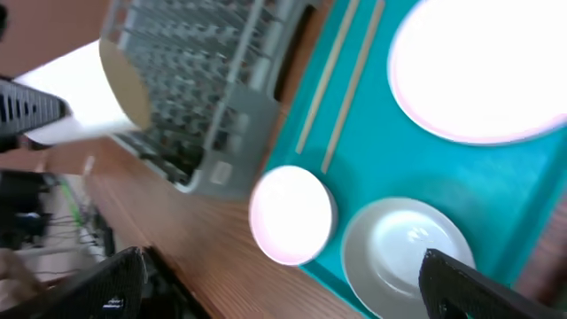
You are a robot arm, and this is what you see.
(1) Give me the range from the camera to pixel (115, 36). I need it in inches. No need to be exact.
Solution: 26 in
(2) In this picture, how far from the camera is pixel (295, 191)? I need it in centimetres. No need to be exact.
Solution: 39 cm
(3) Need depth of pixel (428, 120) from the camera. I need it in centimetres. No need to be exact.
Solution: 32 cm
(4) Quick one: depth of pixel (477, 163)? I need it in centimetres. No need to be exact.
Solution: 29 cm
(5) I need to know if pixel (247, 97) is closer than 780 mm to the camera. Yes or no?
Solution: yes
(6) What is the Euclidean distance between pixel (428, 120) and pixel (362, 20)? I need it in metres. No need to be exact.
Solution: 0.17 m
